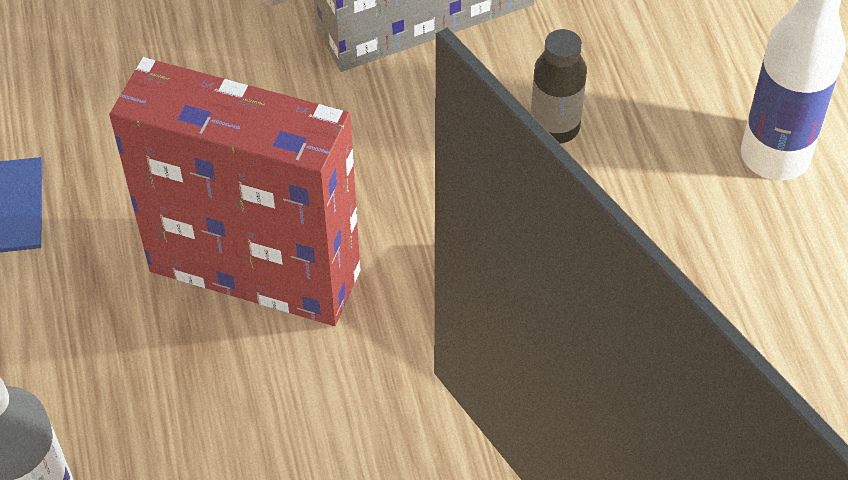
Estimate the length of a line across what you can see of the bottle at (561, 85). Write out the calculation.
True span ≈ 4.2 cm
Edges: (533, 83), (584, 88)
Span in the image = √((584 − 533)² + (88 − 83)²) = 51 px
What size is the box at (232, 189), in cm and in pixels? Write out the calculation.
True span ≈ 18.4 cm
Edges: (121, 160), (356, 223)
Span in the image = √((356 − 121)² + (223 − 160)²) = 243 px
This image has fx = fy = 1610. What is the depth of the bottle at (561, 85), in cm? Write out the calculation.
Depth = focal length × true span ÷ span in the image = 1610 × 4.2 ÷ 51 = 132.6 cm
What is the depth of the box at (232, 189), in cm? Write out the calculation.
Depth = focal length × true span ÷ span in the image = 1610 × 18.4 ÷ 243 = 121.9 cm
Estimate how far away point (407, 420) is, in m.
1.23
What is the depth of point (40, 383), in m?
1.25
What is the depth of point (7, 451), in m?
1.07
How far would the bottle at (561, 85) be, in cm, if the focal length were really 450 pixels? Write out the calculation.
Depth = focal length × true span ÷ span in the image = 450 × 4.2 ÷ 51 = 37.1 cm
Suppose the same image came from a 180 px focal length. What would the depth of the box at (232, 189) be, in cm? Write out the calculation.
Depth = focal length × true span ÷ span in the image = 180 × 18.4 ÷ 243 = 13.6 cm
